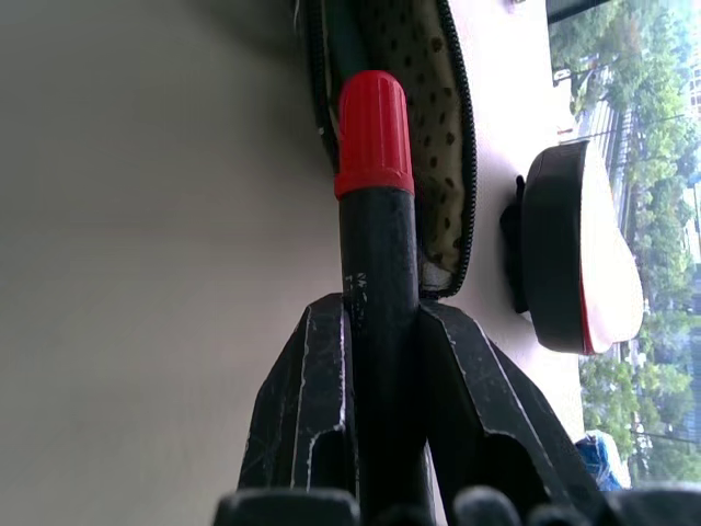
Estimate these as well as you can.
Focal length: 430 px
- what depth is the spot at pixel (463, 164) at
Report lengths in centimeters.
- 14.5 cm
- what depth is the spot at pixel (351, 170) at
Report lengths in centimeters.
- 9.6 cm
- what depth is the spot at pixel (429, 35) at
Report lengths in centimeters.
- 14.2 cm
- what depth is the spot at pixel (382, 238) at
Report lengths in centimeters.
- 9.1 cm
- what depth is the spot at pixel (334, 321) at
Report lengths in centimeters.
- 8.0 cm
